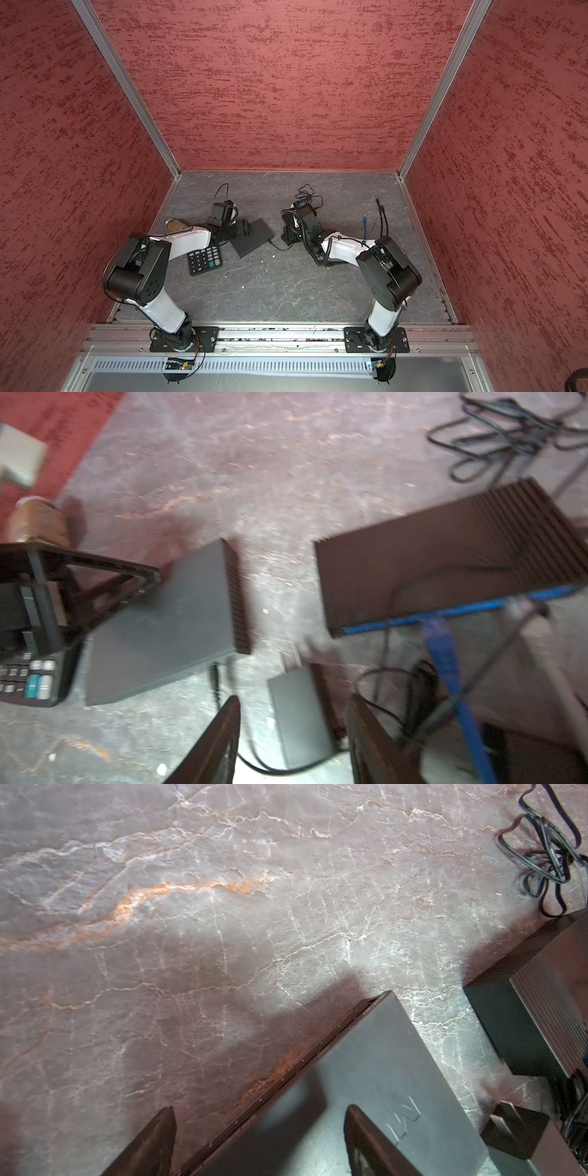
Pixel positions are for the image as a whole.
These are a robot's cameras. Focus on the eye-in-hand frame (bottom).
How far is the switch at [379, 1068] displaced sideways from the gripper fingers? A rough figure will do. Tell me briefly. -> 6 centimeters right, more or less.
